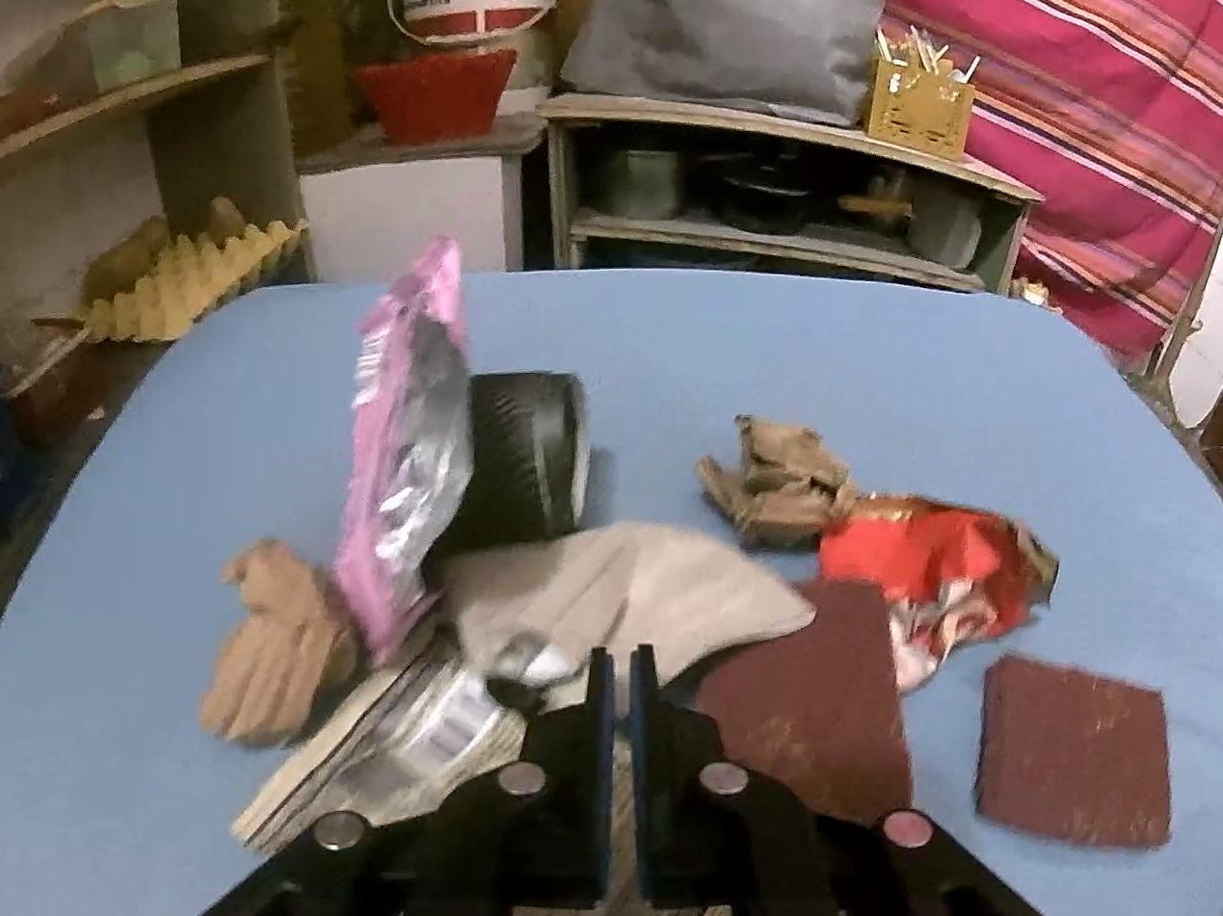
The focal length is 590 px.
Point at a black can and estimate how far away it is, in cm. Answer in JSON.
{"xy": [529, 463], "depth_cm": 17.9}
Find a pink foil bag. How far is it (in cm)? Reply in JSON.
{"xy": [404, 454], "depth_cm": 14.6}
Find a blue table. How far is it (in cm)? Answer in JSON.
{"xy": [905, 377], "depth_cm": 30.0}
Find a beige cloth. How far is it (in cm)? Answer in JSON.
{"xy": [635, 598], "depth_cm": 16.2}
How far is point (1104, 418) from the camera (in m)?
0.29
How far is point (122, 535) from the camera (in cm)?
20.6
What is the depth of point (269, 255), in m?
0.60
